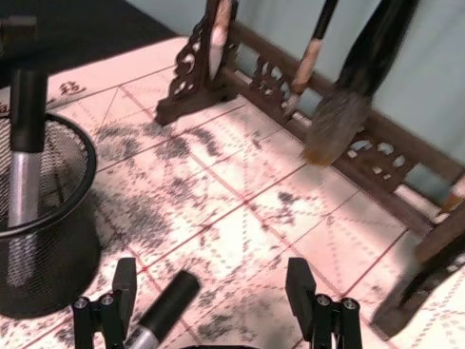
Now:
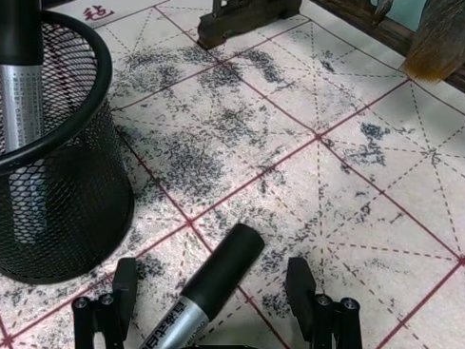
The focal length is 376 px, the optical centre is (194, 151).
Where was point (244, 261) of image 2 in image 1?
[187, 299]
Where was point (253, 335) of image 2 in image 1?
out of view
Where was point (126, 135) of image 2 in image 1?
[95, 197]
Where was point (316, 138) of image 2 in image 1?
[244, 203]
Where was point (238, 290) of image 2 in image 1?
[180, 321]
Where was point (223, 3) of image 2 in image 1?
[177, 91]
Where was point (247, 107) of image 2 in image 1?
[192, 176]
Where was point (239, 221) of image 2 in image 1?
[182, 267]
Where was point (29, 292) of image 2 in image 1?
[14, 325]
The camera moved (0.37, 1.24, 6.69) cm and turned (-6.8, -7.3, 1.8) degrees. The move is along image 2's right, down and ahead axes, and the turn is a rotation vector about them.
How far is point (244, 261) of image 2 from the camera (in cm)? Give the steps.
Same point in image 1: (187, 299)
Lens distortion: small
Without the rotation = (187, 299) rotated by (6.8, 7.3, -1.8) degrees = (238, 250)
Parallax in y = 250 − 261 = -11 px
Pixels from centre = 250 − 151 = 99 px
Depth = (focal length × move down − pixels from centre × move ahead) / parallax = (376 × 1.24 − 99 × 6.69) / (-11) = (466.24 − 662.31) / (-11) = -196.07 / (-11) = 17.8 cm
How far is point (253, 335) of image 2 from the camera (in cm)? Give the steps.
Same point in image 1: out of view, so can't triangulate
Depth by eye ≈ 16.3 cm
